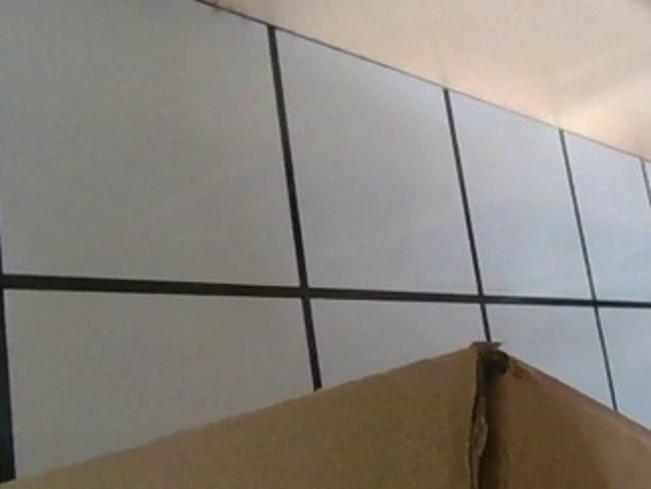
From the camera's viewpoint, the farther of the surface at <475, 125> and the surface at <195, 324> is the surface at <475, 125>.
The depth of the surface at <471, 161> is 35.8cm.
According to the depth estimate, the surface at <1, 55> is 22.2cm from the camera.
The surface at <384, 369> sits 28.5cm from the camera.
